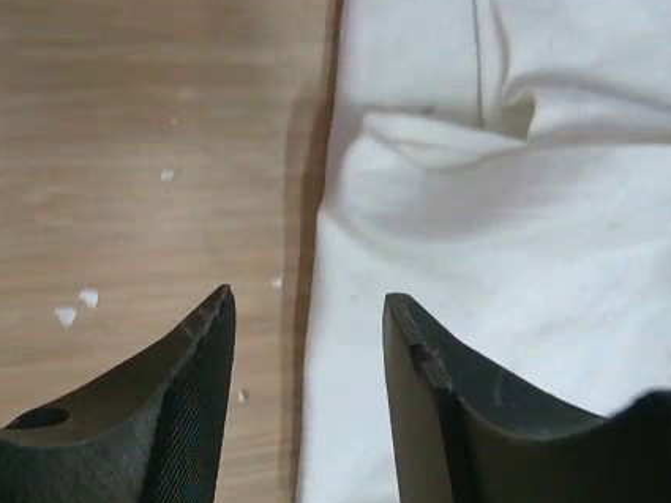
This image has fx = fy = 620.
Point (x=243, y=470) is how far from the camera? Answer in cm. Number only.
Answer:
27.6
Out of point (x=406, y=156) and point (x=286, y=30), which one is the farther away?
Answer:
point (x=406, y=156)
What's the distance to point (x=10, y=234) from the camera position? Answer in cm. Number only.
Answer:
18.9
farther from camera: point (x=199, y=267) or point (x=67, y=101)?
Answer:
point (x=199, y=267)
